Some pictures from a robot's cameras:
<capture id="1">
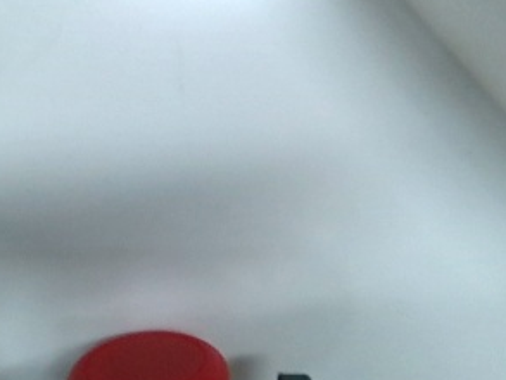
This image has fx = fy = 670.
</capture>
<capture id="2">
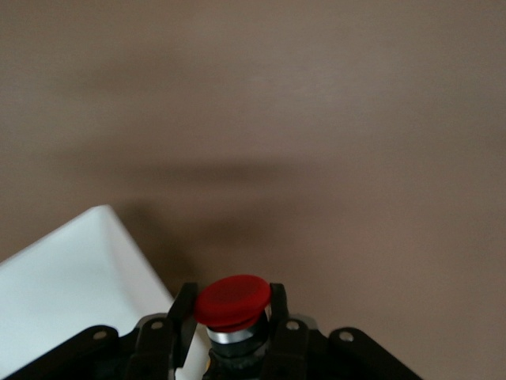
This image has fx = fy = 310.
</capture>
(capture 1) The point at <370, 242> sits 208 mm from the camera.
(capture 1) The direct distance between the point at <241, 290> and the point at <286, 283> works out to 14 mm.
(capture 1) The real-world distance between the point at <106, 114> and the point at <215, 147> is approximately 34 mm.
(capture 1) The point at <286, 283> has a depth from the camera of 207 mm.
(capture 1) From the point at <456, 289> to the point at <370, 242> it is 30 mm.
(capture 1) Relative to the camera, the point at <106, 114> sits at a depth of 195 mm.
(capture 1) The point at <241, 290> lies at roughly 206 mm from the camera.
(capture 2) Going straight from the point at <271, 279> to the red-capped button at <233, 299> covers 326 mm.
